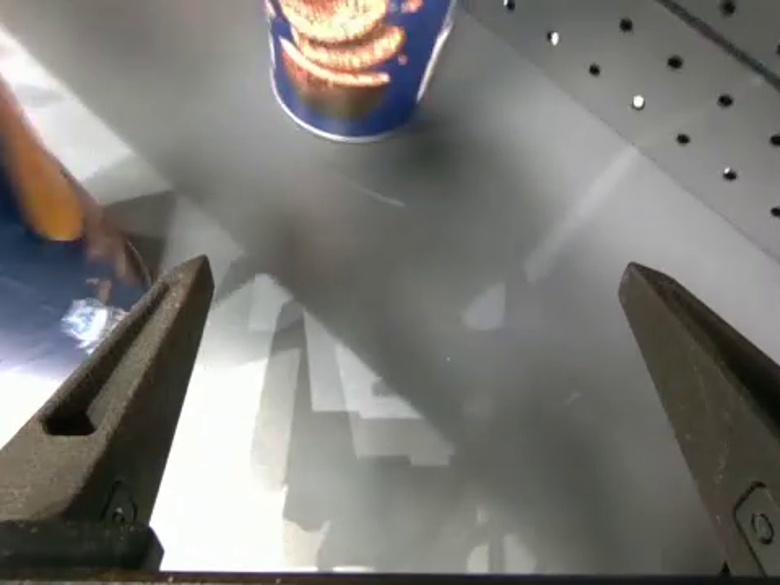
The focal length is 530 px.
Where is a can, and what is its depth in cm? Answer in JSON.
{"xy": [355, 47], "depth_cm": 19.1}
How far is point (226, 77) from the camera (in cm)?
25.3
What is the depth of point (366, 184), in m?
0.235
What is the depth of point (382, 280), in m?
0.219
